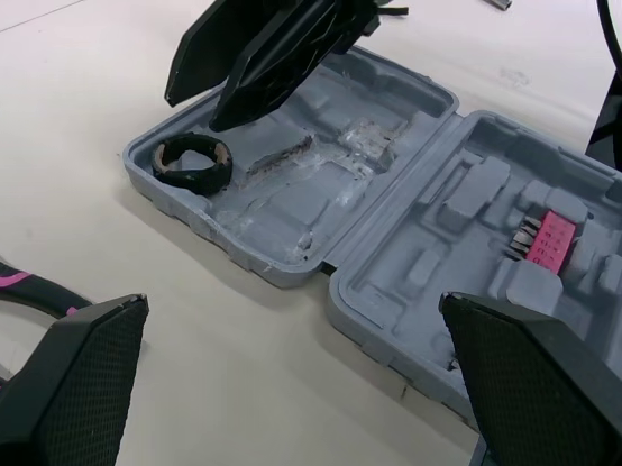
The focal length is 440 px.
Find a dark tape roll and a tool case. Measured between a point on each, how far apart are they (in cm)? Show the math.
Dark tape roll: pixel (203, 182), depth ≈ 22.5 cm
Tool case: pixel (364, 182), depth ≈ 25.5 cm
Gap in the image plane ≈ 8.9 cm
Depth gap = 25.5 − 22.5 = 3.0 cm
Straight-line distance = √(gap in the image plane² + depth gap²) = √(8.9² + 3.0²) = 9.4 cm
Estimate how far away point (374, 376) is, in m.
0.193
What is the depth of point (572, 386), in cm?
6.1
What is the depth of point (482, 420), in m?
0.088
